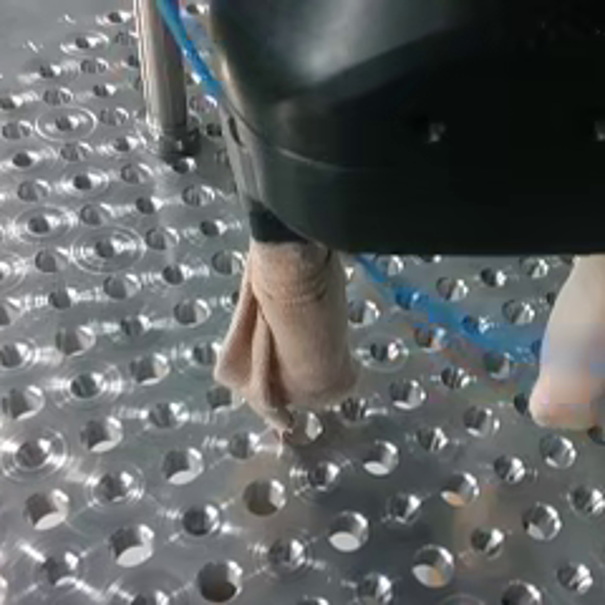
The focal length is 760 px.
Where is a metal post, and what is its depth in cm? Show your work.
Pixel: (172, 134)
Edges: (142, 82), (182, 73)
Size in pixels = sqrt((182 - 142)**2 + (82 - 73)**2) = 41 px
True size ~ 1.2 cm
Depth = focal length * true size / size in pixels = 760 * 1.2 / 41 = 22.2 cm
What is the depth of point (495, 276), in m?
0.228
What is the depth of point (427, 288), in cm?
21.9
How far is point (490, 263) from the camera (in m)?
0.229
